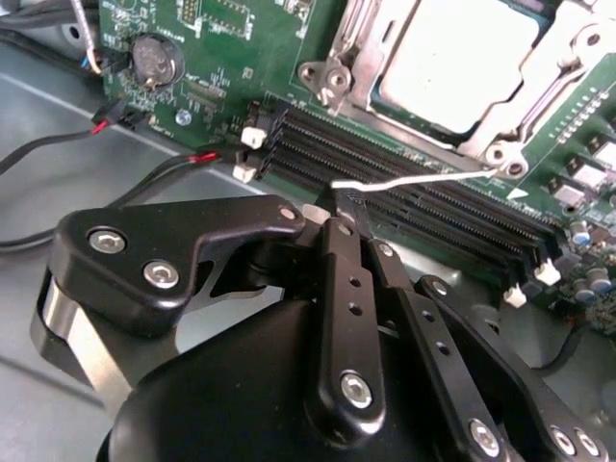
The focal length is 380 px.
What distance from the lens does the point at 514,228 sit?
6.87 inches

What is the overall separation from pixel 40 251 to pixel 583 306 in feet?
0.813

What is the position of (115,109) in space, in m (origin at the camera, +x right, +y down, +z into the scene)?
(-0.090, -0.056, 0.178)

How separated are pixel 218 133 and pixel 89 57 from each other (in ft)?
0.202

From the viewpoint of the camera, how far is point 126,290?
0.067m

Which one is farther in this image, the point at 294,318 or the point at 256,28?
the point at 256,28

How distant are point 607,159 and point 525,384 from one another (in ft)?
0.332

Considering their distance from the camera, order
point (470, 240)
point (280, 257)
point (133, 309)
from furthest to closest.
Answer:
point (470, 240) → point (280, 257) → point (133, 309)

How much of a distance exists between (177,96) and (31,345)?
0.121m

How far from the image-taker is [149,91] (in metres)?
0.184

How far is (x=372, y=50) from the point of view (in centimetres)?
13.7

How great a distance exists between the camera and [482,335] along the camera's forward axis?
4.04 inches

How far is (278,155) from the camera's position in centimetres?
18.0

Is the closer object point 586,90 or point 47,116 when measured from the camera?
point 586,90

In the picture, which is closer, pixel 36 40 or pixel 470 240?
pixel 470 240

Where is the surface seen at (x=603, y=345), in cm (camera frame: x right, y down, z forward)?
(15.8, 6.2, 20.2)

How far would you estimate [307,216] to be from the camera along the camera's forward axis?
130 millimetres

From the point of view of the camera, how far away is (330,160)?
17.7cm

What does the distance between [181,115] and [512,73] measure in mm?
144

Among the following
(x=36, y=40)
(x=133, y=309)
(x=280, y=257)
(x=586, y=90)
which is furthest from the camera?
(x=36, y=40)

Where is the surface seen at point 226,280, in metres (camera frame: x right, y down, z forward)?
(-0.023, 0.015, 0.110)

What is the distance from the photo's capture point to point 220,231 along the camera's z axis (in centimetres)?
9.4

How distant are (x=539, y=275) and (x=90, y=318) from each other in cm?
17.2
